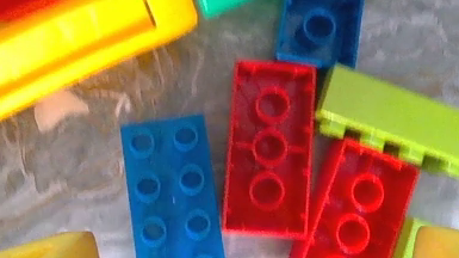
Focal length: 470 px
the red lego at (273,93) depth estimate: 18.1 centimetres.
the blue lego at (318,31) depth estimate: 19.0 centimetres.
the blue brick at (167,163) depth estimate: 17.4 centimetres.
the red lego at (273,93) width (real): 3.1 centimetres.
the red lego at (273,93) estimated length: 6.4 centimetres.
